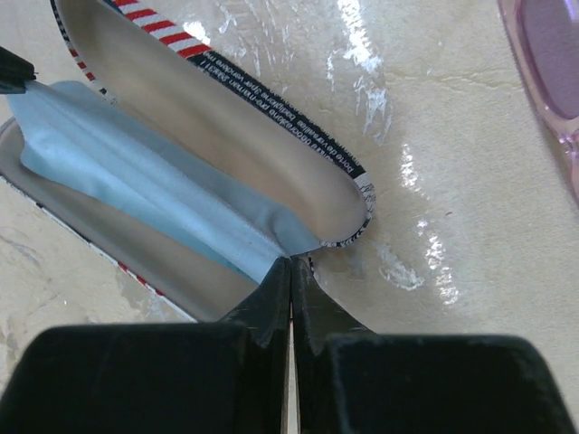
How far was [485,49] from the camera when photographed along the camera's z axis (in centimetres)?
15.2

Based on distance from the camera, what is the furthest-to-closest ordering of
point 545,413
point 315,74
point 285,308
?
point 315,74, point 285,308, point 545,413

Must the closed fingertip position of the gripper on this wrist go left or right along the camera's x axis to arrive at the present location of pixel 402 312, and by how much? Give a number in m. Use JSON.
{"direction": "right", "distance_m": 0.056}

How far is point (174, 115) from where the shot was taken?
0.586ft

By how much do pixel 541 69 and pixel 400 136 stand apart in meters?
0.060

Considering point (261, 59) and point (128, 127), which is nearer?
point (128, 127)

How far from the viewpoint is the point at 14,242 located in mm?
221

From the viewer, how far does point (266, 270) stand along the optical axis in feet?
0.497

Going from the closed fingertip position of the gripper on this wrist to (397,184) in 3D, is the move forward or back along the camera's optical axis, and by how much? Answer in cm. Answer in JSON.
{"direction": "forward", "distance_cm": 2.1}

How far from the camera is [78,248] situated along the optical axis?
0.212 metres

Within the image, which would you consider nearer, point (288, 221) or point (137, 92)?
point (288, 221)

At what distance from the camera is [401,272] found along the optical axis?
17.9cm

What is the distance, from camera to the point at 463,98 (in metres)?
0.157

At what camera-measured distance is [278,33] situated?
0.167m

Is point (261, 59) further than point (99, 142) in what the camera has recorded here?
Yes

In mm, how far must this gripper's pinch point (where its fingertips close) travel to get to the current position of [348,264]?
44

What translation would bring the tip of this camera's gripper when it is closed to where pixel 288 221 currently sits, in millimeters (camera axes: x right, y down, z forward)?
(-2, -19, 7)

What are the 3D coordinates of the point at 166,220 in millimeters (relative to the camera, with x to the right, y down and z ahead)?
(-60, -1, 163)

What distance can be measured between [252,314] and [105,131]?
107mm

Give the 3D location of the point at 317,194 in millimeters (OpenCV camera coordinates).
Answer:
(10, -13, 172)

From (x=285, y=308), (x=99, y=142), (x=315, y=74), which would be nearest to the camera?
(x=285, y=308)

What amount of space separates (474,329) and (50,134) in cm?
21.7

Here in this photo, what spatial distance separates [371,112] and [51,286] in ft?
0.716

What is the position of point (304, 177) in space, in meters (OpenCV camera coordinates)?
(0.004, -0.022, 0.172)

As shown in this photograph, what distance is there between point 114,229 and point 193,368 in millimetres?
154

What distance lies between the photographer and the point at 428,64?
15.7 centimetres

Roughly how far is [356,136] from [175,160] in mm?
83
